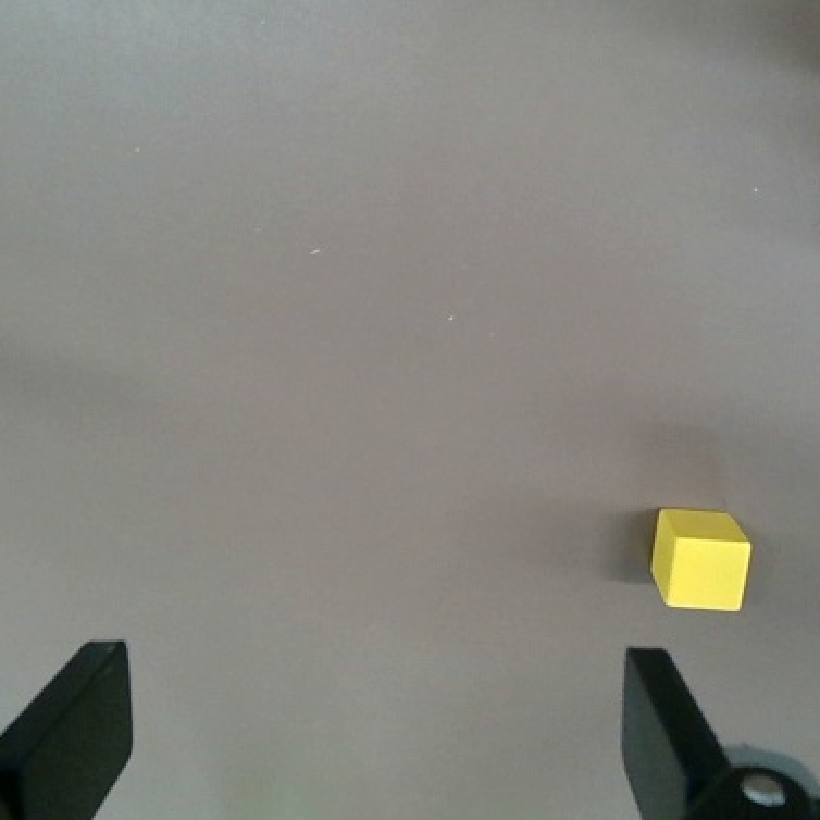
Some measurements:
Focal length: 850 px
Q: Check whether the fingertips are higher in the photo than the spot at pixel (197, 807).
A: yes
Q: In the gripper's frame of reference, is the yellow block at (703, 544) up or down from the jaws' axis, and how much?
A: 103 mm down
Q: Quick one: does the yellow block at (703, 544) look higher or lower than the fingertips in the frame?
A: higher
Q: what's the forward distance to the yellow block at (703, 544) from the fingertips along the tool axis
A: 370 mm
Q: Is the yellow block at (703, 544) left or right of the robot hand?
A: right
